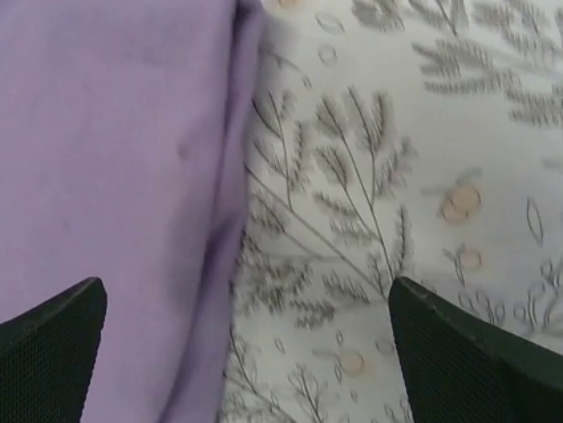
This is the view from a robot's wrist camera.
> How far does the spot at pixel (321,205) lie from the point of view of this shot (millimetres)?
Approximately 191mm
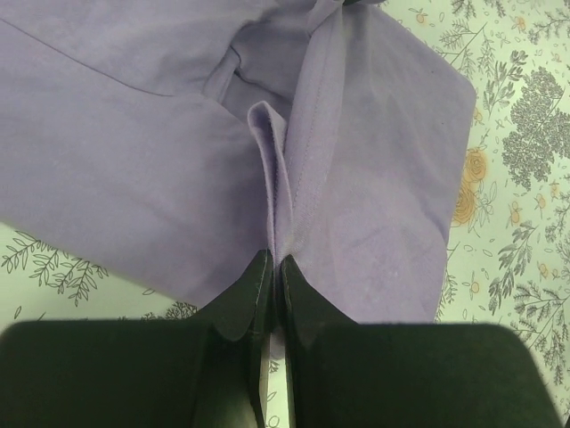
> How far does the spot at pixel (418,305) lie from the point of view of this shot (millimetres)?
Approximately 248mm
